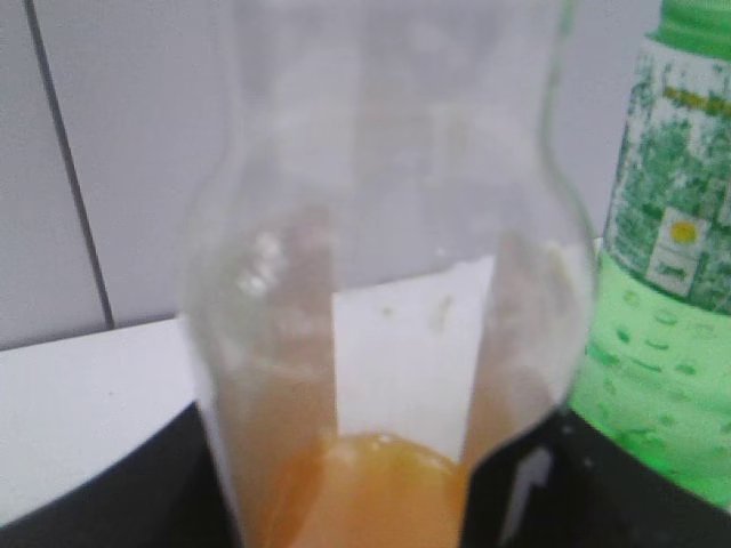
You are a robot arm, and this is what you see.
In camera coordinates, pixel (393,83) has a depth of 270 millimetres.
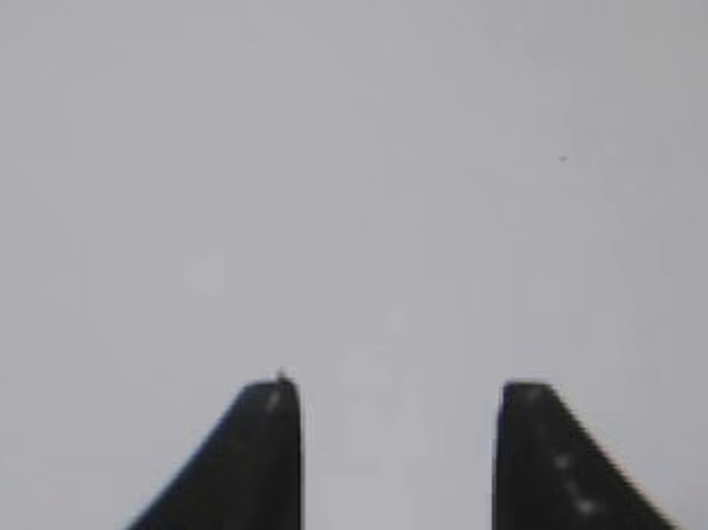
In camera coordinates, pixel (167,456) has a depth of 358 millimetres.
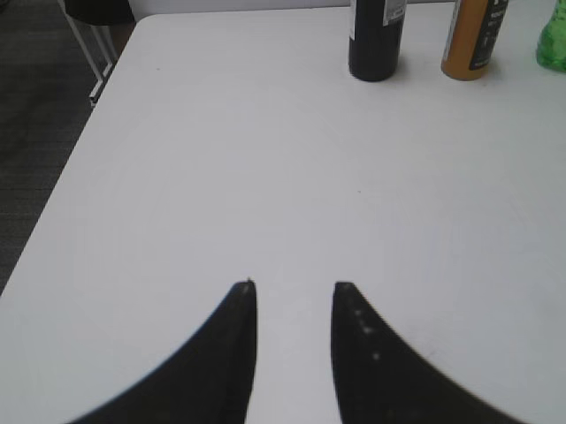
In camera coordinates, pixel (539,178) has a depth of 411 millimetres.
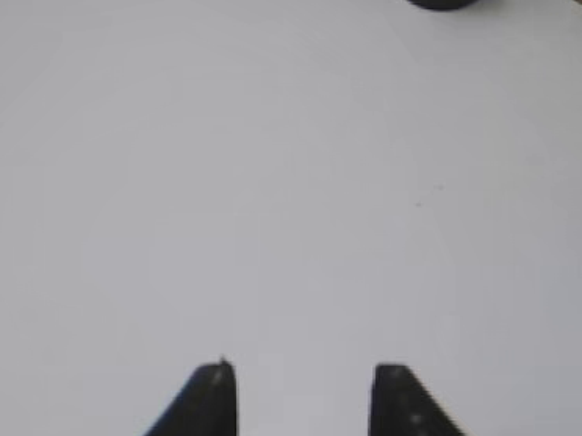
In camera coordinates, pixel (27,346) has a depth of 374 millimetres.
